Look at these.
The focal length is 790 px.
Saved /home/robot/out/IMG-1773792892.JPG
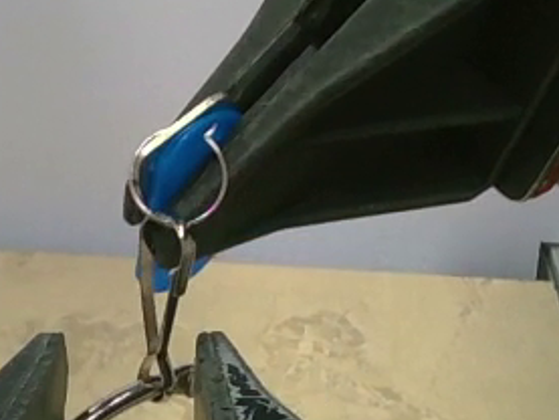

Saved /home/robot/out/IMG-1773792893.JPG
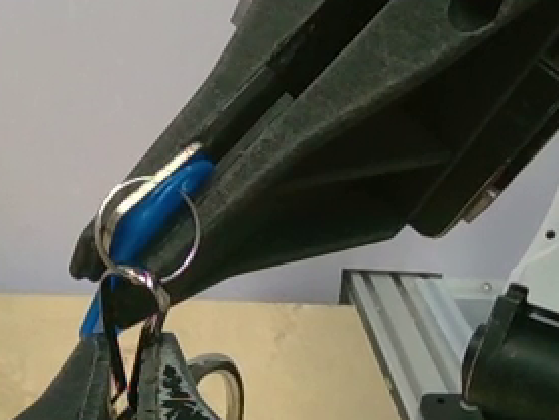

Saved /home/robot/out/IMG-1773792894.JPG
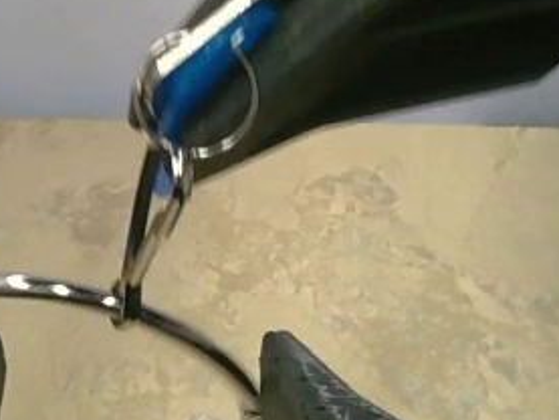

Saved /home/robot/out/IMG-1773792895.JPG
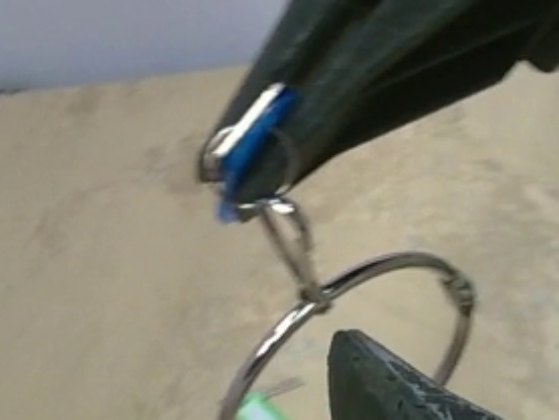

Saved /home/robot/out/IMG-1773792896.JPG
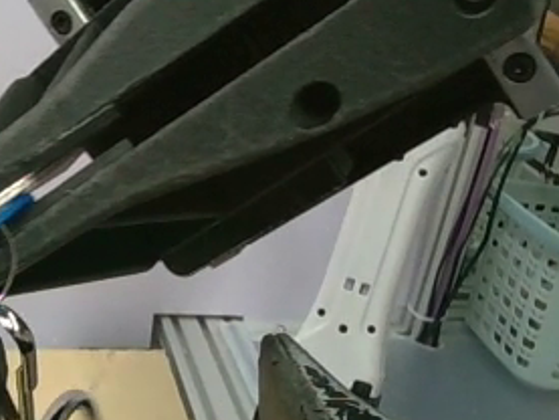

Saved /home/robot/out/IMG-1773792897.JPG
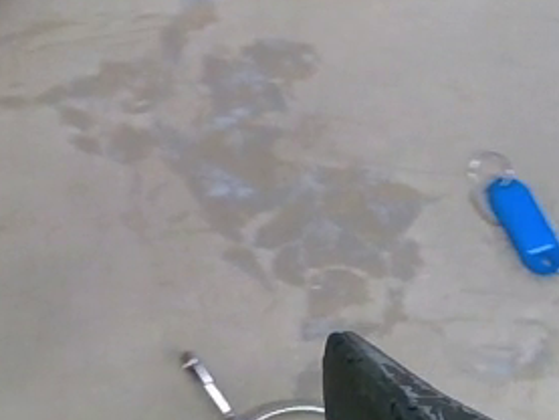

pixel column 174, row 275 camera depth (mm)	312
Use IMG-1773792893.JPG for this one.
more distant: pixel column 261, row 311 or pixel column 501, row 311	pixel column 261, row 311
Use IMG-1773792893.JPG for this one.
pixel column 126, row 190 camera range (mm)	132
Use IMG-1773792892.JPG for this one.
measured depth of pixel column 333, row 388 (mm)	601
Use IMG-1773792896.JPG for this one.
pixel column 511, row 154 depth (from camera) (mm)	822
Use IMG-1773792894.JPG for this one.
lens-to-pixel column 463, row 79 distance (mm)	147
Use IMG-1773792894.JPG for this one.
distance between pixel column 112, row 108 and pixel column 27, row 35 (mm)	112
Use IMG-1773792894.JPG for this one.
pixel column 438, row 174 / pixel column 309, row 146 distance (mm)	115
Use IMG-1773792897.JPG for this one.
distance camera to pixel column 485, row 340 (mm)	342
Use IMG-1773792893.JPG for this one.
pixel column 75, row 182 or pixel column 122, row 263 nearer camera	pixel column 122, row 263
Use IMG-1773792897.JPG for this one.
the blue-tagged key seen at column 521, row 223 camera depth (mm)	365
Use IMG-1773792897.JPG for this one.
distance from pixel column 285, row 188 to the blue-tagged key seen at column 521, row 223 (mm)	107
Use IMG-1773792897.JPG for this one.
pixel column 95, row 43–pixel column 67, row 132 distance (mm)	48
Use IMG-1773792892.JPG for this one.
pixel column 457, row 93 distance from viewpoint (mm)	164
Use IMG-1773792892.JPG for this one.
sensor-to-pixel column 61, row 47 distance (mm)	726
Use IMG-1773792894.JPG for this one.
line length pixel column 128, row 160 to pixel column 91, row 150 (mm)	41
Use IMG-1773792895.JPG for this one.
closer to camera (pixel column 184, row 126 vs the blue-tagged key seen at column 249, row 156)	blue-tagged key seen at column 249, row 156
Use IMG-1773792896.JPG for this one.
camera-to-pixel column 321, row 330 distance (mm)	534
